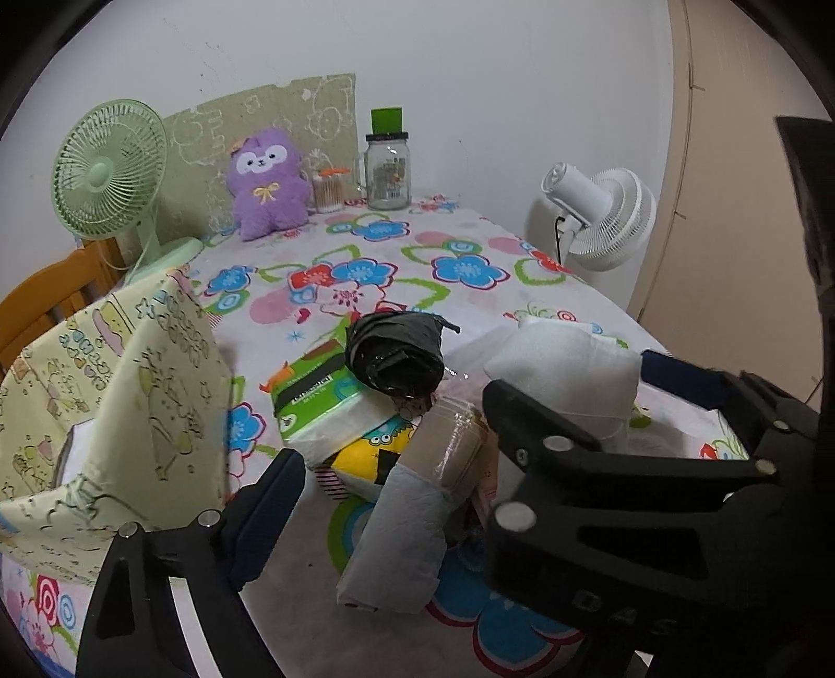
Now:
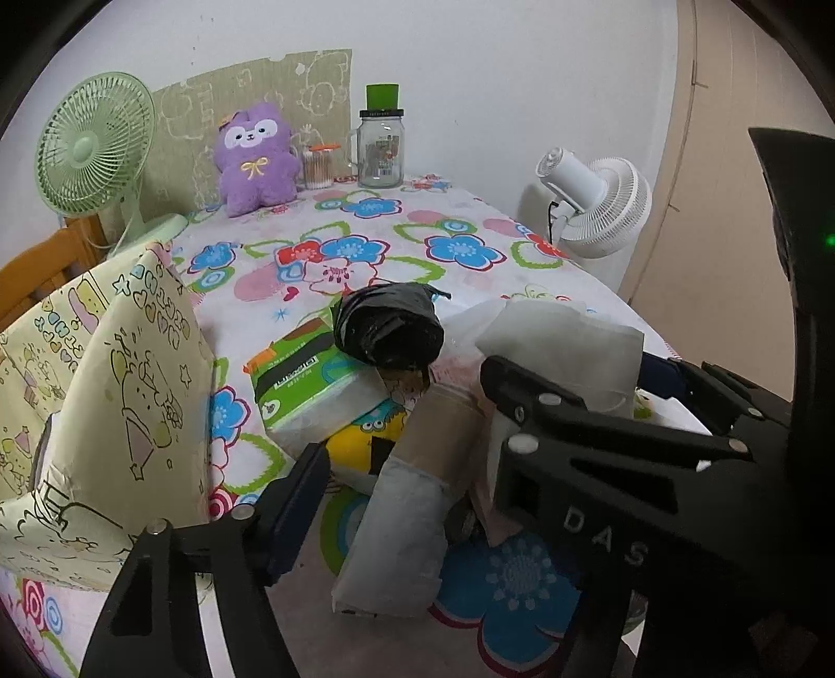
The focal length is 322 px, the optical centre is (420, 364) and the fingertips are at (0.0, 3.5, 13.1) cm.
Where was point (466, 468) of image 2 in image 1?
[469, 475]
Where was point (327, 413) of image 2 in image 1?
[340, 427]
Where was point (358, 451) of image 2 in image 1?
[366, 462]
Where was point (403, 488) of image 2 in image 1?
[406, 494]
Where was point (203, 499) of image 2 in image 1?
[221, 503]
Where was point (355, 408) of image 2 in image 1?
[365, 423]
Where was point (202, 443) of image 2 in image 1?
[220, 453]
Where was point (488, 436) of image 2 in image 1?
[492, 448]
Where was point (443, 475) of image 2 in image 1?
[445, 483]
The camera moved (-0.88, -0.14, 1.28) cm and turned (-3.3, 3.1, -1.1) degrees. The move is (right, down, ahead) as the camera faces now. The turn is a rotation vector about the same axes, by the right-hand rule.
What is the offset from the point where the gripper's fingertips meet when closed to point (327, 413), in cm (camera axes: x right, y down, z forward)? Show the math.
In image 1: (340, 427)
Lens distortion: small
Without the rotation = (340, 427) rotated by (3.3, -3.1, 1.1) degrees = (321, 407)
Disparity in x = 321 − 327 = -6 px, too small to triangulate
Depth ≈ 13.0 cm
Right of the camera = (x − centre x) × depth / focal length = (327 − 420) × 13.0 / 322 = -3.8 cm
Down from the camera = (y − centre y) × depth / focal length = (413 − 364) × 13.0 / 322 = 2.0 cm
From the fingertips = (right, down, depth) − fingertips = (-3.8, 2.0, 13.0) − (0.0, 3.5, 13.1) = (-3.8, -1.5, -0.1) cm
Is that point where the fingertips would close? maybe
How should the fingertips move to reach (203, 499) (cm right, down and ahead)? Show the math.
In image 1: (221, 503)
Lens distortion: large, but it has little effect on this depth
Without the rotation = (221, 503) rotated by (3.3, -3.1, 1.1) degrees = (199, 482)
Disparity in y = 482 − 499 = -17 px
Pixels from centre = 482 − 364 = 118 px
Depth = (focal length × move down − pixels from centre × move ahead) / disparity = (322 × (-0.14) − 118 × 1.28) / (-17) = (-45.08 − 151.04) / (-17) = -196.12 / (-17) = 11.5 cm
Right of the camera ≈ -10.1 cm
Down from the camera ≈ 6.3 cm
From the fingertips = (right, down, depth) − fingertips = (-10.1, 6.3, 11.5) − (0.0, 3.5, 13.1) = (-10.1, 2.8, -1.6) cm
Is that point where the fingertips would close? no
